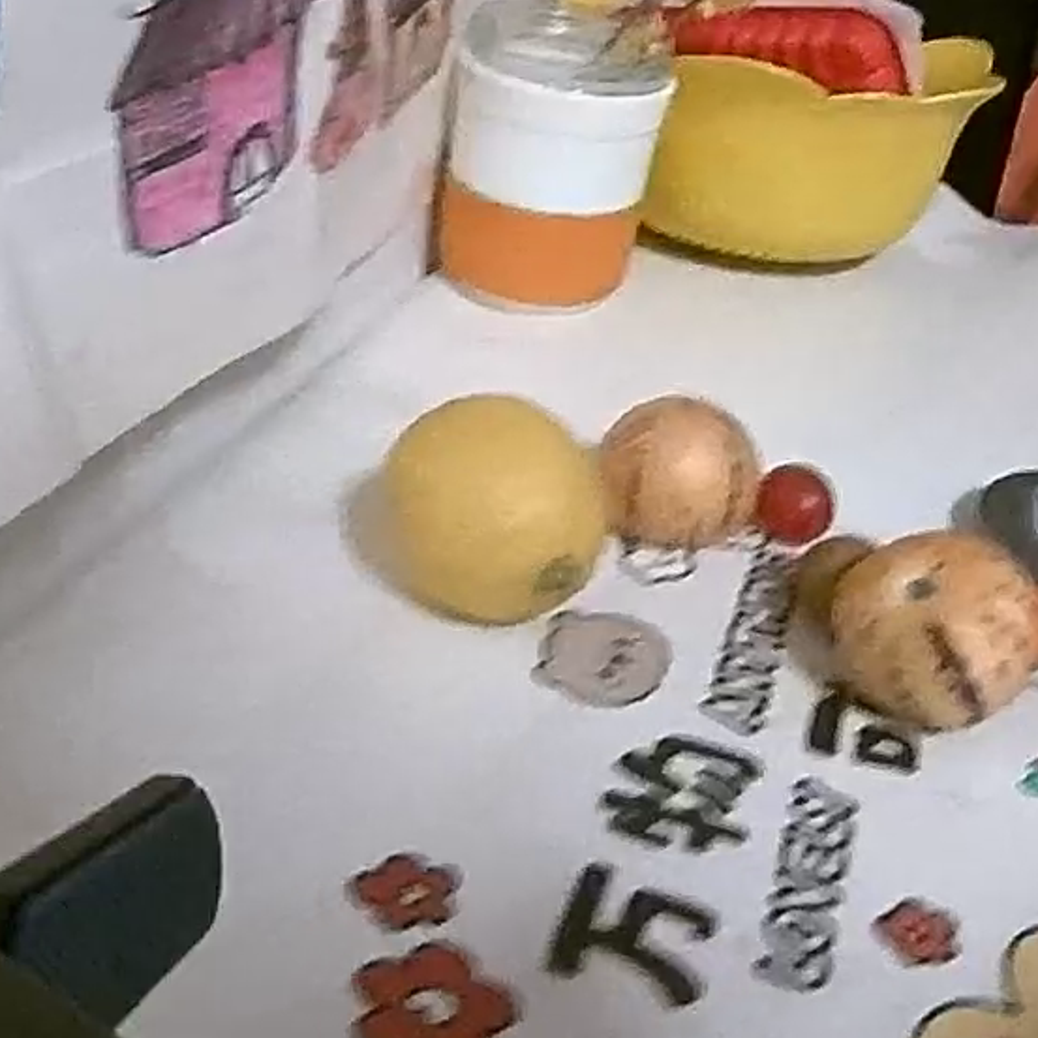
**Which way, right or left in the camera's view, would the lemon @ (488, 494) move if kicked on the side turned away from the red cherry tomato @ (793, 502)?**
Right.

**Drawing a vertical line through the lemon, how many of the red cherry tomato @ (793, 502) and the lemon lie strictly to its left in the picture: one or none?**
None.

